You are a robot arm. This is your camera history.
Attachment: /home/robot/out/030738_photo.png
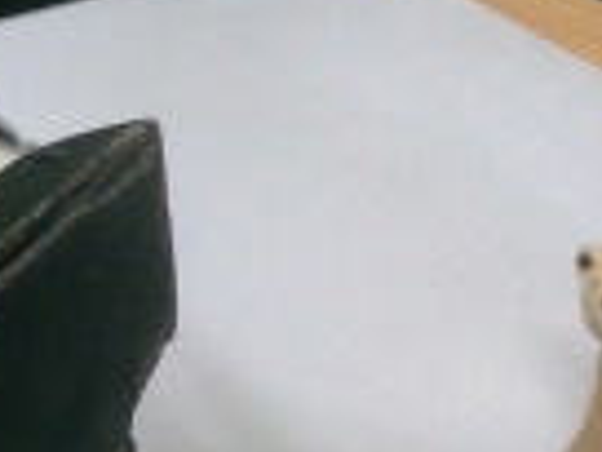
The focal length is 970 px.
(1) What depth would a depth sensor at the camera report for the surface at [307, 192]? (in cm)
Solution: 43.5cm.
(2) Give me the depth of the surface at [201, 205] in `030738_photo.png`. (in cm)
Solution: 43.4cm.
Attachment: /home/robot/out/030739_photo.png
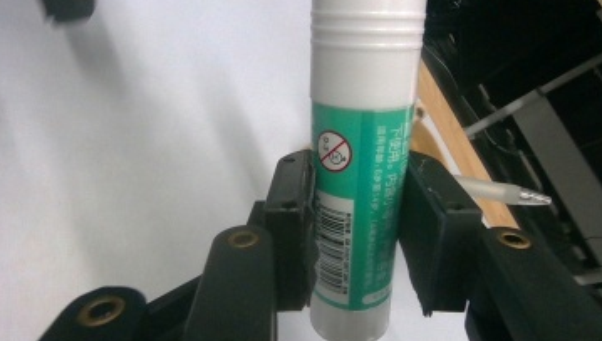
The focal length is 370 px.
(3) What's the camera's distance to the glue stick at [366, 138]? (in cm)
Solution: 8.2cm.
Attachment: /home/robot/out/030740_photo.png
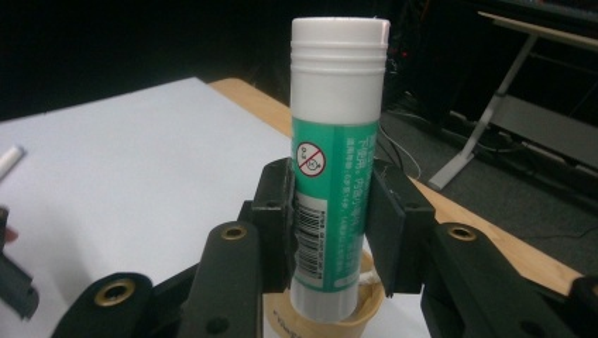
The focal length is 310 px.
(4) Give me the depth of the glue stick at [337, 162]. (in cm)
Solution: 8.4cm.
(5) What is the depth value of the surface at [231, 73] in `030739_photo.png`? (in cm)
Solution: 27.0cm.
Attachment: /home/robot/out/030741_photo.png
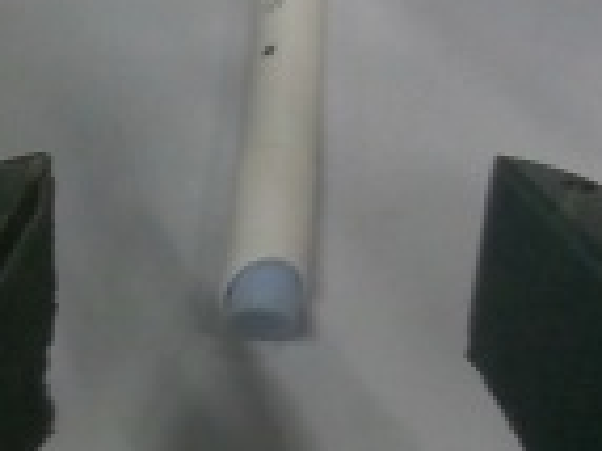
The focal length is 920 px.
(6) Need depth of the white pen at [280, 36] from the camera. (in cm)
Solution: 16.6cm.
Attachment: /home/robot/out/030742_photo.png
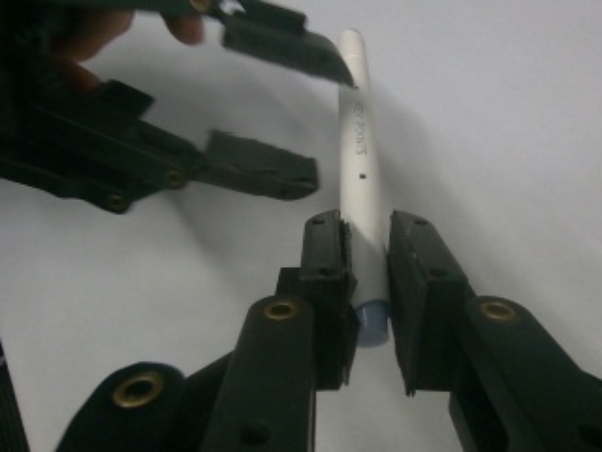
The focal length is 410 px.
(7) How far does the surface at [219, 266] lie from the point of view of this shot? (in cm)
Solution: 20.8cm.
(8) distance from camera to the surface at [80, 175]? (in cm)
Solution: 13.7cm.
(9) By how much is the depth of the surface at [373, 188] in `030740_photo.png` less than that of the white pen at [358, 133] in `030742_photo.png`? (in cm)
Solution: 2.8cm.
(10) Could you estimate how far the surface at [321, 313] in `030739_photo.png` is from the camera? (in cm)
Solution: 11.2cm.
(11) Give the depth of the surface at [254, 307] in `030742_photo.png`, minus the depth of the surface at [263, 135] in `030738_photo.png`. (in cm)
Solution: -40.2cm.
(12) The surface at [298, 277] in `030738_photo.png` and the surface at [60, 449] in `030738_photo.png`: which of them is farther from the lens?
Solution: The surface at [298, 277] in `030738_photo.png`.
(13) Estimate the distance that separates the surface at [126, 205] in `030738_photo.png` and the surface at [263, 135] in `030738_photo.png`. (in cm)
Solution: 39.1cm.
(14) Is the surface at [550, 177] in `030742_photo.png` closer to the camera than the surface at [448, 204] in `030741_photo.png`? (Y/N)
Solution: N.
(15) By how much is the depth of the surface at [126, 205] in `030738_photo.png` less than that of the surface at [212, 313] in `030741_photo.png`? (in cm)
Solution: 5.9cm.
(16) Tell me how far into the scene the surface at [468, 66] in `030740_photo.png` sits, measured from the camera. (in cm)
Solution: 146.4cm.
